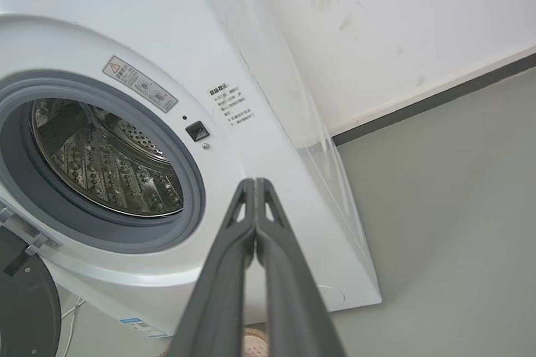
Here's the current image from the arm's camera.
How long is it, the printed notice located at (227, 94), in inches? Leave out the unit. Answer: 1.8
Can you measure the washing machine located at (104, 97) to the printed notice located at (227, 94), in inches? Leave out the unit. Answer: 6.1
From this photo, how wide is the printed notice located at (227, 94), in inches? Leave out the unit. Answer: 1.3
